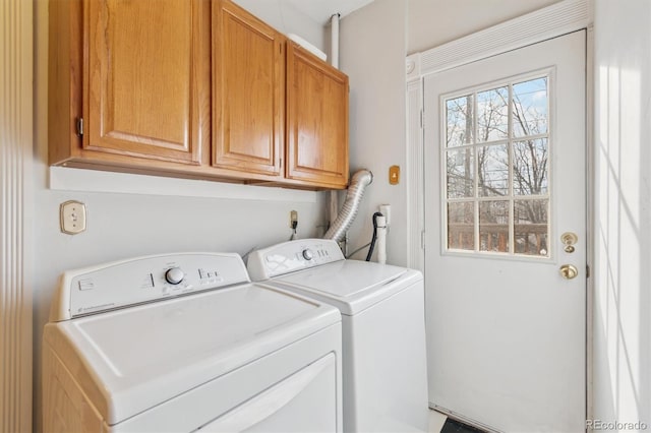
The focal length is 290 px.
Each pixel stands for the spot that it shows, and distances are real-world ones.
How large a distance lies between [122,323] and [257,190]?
3.41 ft

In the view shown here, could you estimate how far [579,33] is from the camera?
1407 mm

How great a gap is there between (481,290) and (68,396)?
181cm

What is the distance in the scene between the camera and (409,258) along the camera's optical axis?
75.4 inches

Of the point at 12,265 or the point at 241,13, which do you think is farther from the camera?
the point at 241,13

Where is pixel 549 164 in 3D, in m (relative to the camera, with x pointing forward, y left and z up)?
(1.50, -1.14, 0.27)

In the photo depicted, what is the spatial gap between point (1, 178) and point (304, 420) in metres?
1.28

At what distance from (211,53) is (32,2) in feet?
2.04

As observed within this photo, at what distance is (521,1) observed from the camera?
155 cm

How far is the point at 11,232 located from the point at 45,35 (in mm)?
743

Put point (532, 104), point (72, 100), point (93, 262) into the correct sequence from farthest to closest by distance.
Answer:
point (532, 104), point (93, 262), point (72, 100)

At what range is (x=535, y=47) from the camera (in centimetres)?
152

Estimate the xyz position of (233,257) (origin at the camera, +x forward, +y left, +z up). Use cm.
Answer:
(138, 43, -19)

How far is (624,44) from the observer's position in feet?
2.70

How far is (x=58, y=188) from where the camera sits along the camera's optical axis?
1113 mm

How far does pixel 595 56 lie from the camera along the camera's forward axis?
1321mm

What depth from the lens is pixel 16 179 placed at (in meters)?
1.03

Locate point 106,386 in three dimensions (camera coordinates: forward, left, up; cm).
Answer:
(56, 42, -33)

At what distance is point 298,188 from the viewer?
2004 mm

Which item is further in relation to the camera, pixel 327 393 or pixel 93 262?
pixel 93 262

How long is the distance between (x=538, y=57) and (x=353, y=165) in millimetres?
1178

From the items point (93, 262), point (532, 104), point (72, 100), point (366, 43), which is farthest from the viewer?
point (366, 43)
